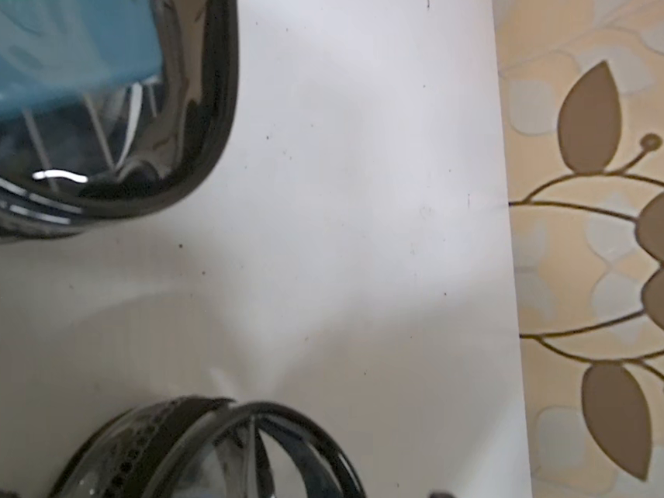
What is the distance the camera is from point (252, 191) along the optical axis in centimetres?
16.5

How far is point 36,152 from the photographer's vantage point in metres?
0.067

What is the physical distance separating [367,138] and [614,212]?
0.446m

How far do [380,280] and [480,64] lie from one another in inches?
12.40

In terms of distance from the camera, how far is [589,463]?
0.627 meters

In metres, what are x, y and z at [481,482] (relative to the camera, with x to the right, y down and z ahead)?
(0.100, 0.155, 0.410)

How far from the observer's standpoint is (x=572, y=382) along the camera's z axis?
63.1cm

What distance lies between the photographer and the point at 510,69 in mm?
648

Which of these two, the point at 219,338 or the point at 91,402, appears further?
the point at 219,338

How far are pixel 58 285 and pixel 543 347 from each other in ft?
2.023

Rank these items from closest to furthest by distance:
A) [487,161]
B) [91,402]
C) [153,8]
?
1. [153,8]
2. [91,402]
3. [487,161]

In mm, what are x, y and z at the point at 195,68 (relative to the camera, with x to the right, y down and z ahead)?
(-26, -31, 92)

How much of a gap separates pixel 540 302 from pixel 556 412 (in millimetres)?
111

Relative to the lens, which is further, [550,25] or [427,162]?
[550,25]

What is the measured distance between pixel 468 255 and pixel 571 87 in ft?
1.006

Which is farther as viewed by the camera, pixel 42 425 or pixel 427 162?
pixel 427 162

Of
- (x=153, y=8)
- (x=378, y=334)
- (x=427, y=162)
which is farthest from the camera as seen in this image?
(x=427, y=162)

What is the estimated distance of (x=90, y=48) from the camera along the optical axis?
73 mm

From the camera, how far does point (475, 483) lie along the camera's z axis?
1.289ft

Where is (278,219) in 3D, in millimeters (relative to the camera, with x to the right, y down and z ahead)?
(-20, -10, 178)

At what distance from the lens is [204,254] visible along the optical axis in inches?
5.60

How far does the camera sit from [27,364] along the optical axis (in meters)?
0.092

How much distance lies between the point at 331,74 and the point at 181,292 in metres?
0.128
